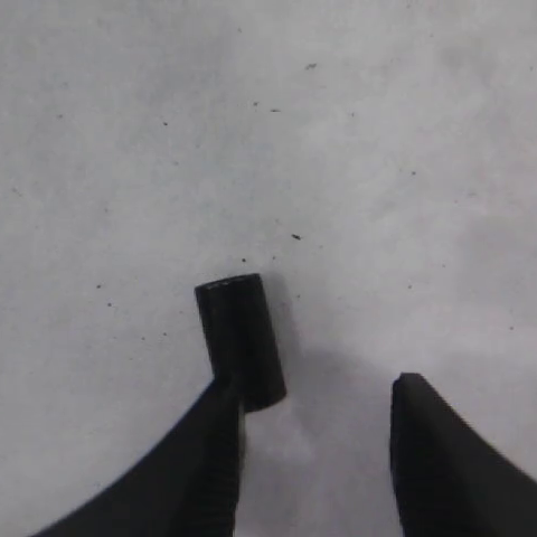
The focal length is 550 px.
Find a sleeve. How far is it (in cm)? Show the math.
Location: (239, 339)
Endpoints: (226, 279), (256, 411)
Size in the image = √((256 - 226)² + (411 - 279)²) = 135 px
Actual size ≈ 3.5 cm
Depth = focal length × actual size / size in the image = 550 × 3.5 / 135 = 14.3 cm
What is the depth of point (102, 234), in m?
0.156
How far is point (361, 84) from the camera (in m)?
0.149
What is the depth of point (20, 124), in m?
0.154
